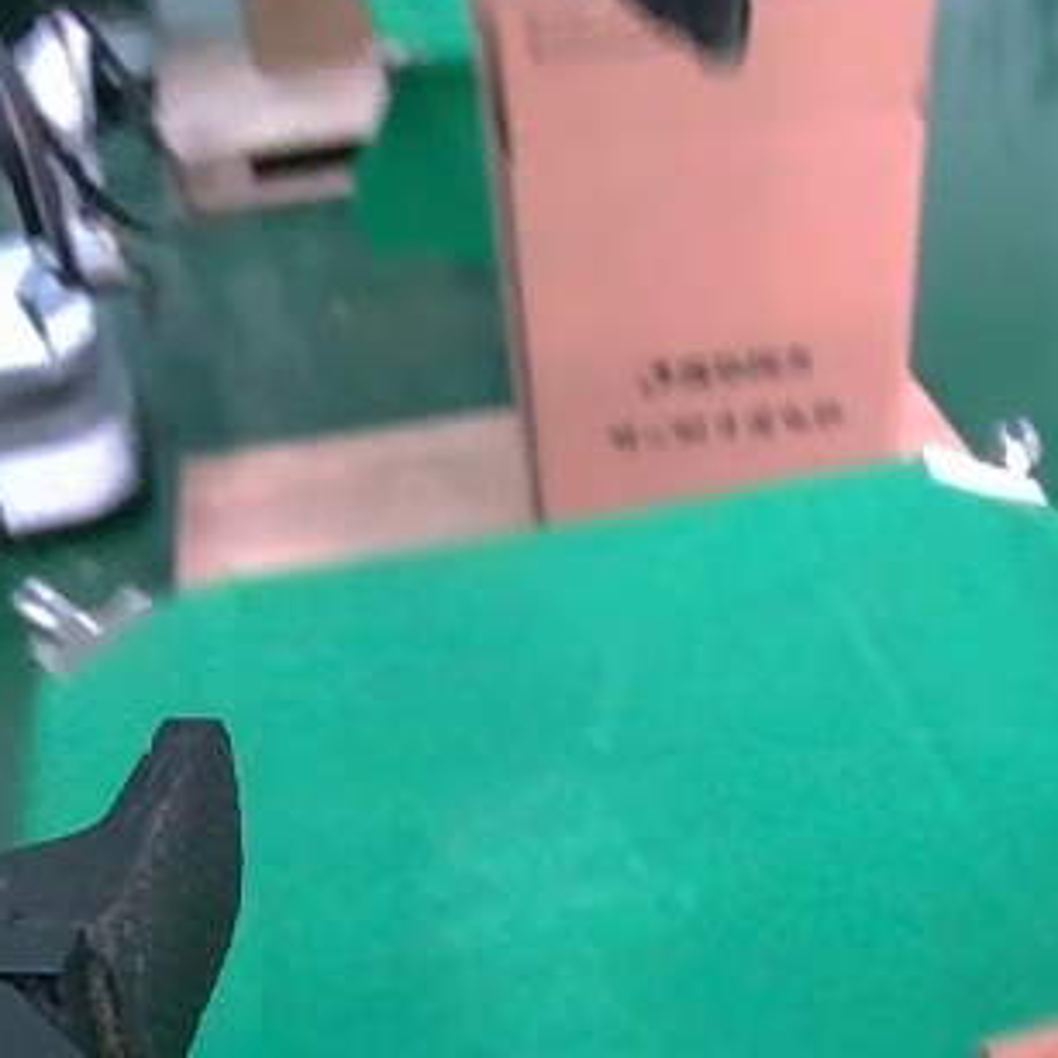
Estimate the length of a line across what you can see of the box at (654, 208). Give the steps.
Real size ≈ 40.4 cm
Edges: (496, 228), (920, 177)
Apparent size = sqrt((920 - 496)^2 + (228 - 177)^2) = 427 px
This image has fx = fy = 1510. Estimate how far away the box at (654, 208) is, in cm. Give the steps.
Depth = focal length * real size / apparent size = 1510 * 40.4 / 427 = 142.9 cm
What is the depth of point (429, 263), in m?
2.684
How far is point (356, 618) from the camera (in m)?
0.849
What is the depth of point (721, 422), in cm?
157.7
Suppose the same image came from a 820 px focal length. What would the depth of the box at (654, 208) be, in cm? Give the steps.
Depth = focal length * real size / apparent size = 820 * 40.4 / 427 = 77.6 cm
